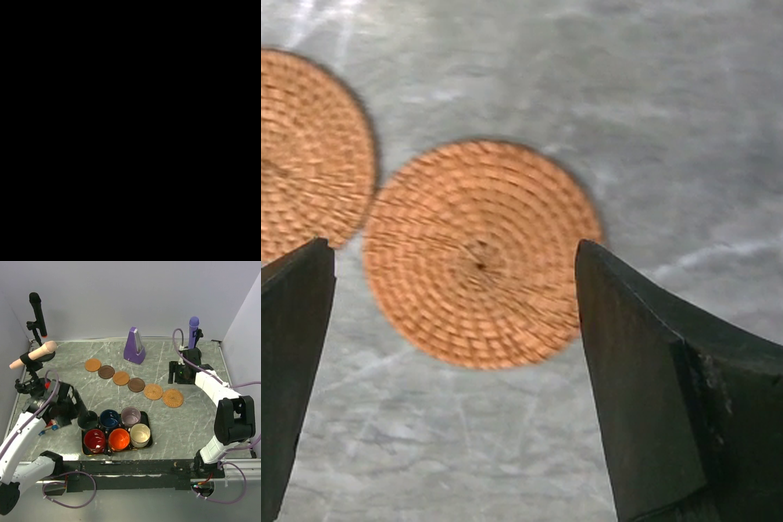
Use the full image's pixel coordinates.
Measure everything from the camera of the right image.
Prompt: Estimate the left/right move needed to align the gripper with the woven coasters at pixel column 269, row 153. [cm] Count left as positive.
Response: +8.5

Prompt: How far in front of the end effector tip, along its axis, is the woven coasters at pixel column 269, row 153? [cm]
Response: 8.3

